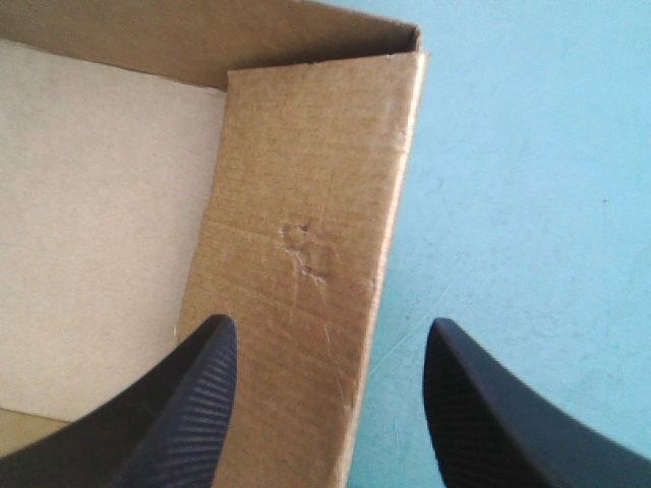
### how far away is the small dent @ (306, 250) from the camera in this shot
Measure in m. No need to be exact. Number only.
0.18

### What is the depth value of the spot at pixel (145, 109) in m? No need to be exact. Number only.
0.26

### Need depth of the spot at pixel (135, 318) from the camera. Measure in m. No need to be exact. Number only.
0.26

